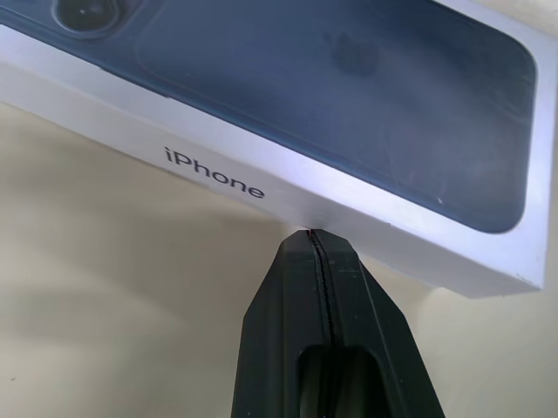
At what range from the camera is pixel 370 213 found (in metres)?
0.081

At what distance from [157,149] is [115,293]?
0.148 ft

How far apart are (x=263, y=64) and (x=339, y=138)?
0.090 feet

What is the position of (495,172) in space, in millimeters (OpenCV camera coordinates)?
(58, -10, 90)

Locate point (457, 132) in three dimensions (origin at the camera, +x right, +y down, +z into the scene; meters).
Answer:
(0.049, -0.021, 0.093)

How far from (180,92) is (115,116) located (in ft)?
0.054

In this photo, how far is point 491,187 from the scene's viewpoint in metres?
0.088

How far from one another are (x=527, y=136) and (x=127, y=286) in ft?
0.402

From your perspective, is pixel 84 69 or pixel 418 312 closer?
pixel 84 69

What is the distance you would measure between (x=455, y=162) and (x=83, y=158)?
0.363ft

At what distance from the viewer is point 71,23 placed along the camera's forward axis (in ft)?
0.274

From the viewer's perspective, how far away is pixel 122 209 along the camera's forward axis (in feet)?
0.351

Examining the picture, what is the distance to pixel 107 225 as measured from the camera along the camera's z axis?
10.5 centimetres

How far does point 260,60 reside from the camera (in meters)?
0.089

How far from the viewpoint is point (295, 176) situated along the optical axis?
81mm

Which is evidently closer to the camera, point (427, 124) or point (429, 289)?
point (427, 124)

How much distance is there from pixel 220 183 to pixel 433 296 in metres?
0.084

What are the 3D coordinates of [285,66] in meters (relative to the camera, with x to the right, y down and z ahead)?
(0.002, -0.038, 0.090)

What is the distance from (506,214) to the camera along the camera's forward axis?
0.086 m

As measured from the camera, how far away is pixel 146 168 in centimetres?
11.2

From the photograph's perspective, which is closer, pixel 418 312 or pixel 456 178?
pixel 456 178
